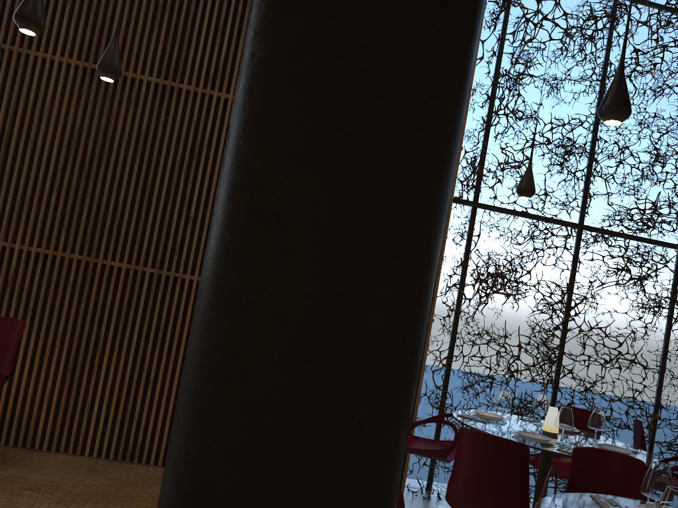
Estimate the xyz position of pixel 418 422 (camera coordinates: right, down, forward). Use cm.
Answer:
(73, 140, 539)

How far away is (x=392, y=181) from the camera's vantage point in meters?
0.63

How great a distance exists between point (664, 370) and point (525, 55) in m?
4.15

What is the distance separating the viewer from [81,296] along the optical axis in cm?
586

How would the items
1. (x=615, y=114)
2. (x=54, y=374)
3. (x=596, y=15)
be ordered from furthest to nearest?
(x=596, y=15)
(x=54, y=374)
(x=615, y=114)

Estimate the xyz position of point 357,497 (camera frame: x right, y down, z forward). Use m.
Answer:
(0.02, 0.24, 0.63)

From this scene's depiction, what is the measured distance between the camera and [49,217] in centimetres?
579

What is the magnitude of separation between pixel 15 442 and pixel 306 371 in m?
6.20

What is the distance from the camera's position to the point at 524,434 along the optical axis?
187 inches

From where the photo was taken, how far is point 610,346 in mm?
7131

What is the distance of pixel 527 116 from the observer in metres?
6.78

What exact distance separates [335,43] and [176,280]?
5635 mm

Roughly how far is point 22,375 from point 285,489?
6.04 m

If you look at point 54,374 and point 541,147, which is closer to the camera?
point 54,374

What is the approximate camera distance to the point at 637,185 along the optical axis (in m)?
7.25

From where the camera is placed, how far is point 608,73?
22.3ft

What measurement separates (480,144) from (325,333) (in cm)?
676

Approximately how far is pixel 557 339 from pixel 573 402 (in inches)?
30.7

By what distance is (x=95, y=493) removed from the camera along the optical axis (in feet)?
16.1

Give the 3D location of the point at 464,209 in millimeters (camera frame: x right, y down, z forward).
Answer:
(1479, -713, 6917)

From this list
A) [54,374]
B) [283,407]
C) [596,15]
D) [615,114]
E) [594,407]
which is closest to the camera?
[283,407]

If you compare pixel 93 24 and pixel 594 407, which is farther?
pixel 594 407

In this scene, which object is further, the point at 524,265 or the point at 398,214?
the point at 524,265
